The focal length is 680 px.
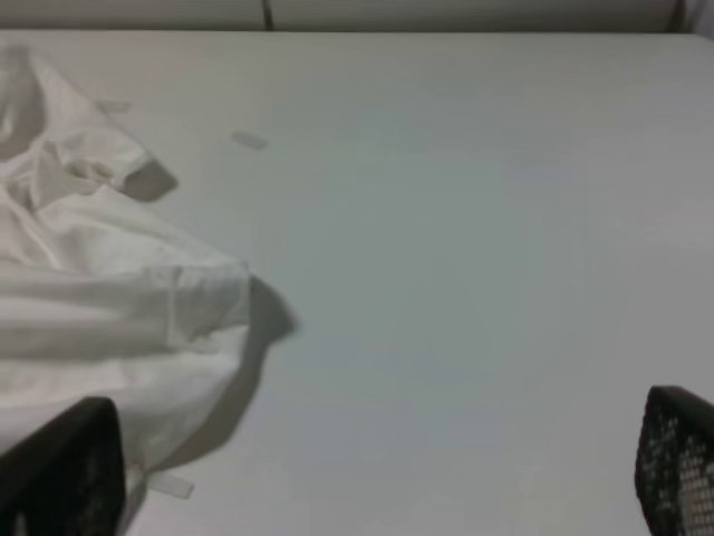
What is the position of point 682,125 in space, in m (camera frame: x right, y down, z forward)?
(0.274, -0.121, 0.582)

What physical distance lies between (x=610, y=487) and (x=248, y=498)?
0.650 feet

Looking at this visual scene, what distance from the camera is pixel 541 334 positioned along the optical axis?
0.440 meters

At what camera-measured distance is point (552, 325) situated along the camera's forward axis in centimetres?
44.5

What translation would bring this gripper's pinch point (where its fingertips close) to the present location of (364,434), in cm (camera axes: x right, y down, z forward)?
(0.0, 6.7, 27.6)

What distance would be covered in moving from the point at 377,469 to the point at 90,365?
18.5 cm

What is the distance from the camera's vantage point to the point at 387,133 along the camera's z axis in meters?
0.576

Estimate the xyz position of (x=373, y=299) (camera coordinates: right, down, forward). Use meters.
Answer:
(0.009, 0.021, 0.459)

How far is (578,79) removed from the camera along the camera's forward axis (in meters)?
0.624

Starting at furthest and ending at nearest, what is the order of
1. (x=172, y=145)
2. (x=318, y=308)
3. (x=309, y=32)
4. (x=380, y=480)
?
(x=309, y=32)
(x=172, y=145)
(x=318, y=308)
(x=380, y=480)

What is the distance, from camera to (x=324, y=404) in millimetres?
408

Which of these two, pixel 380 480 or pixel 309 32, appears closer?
pixel 380 480

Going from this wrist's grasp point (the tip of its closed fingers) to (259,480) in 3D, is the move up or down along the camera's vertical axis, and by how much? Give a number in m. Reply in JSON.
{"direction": "down", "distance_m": 0.088}

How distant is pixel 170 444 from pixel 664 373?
0.983 ft

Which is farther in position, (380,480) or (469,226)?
(469,226)

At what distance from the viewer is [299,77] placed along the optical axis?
2.060 feet

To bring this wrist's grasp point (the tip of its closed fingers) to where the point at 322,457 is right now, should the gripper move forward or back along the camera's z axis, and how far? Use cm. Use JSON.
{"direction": "forward", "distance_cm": 26.7}

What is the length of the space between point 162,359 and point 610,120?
418mm

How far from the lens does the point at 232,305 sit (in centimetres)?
43.1

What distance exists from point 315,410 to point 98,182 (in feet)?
0.842

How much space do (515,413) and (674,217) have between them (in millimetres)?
217

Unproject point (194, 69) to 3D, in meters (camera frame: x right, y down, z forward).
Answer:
(-0.153, -0.184, 0.634)

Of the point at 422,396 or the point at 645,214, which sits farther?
the point at 645,214

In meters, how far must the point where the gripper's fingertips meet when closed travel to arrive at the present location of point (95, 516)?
0.051

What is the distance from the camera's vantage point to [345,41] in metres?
0.664

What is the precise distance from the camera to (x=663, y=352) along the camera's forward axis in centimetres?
43.1

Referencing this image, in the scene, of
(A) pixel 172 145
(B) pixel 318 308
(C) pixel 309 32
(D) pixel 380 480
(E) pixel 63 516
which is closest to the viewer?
(E) pixel 63 516
